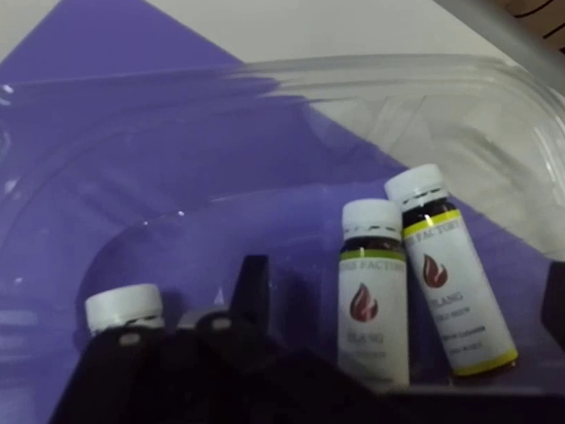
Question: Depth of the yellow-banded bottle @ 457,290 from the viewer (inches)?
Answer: Approx. 6.9 inches.

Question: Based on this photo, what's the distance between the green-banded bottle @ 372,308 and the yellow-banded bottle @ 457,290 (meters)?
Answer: Approx. 0.031 meters.

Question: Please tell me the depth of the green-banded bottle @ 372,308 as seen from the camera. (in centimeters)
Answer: Approx. 17.1 centimeters.

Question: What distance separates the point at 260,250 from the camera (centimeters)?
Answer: Approx. 18.9 centimeters.

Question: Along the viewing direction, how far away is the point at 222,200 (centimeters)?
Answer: Approx. 19.2 centimeters.

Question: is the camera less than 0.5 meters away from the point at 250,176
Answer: Yes.

